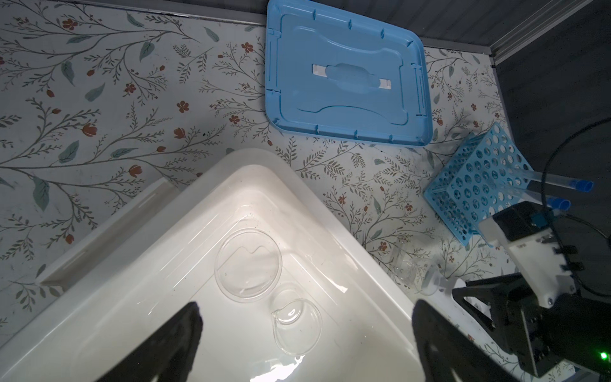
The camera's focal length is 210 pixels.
<question>Compared with the jaws, is the light-blue lid on the left or the right?
Options: left | right</question>
<answer>right</answer>
<question>How far must the jaws travel forward to reach the level of the light-blue lid?
Options: 38.8 centimetres | 19.4 centimetres</question>
<answer>38.8 centimetres</answer>
<question>How far above or below the gripper's pointing line is the light-blue lid in the wrist camera image?
Options: 7.9 centimetres up | 7.9 centimetres down</question>
<answer>7.9 centimetres up</answer>
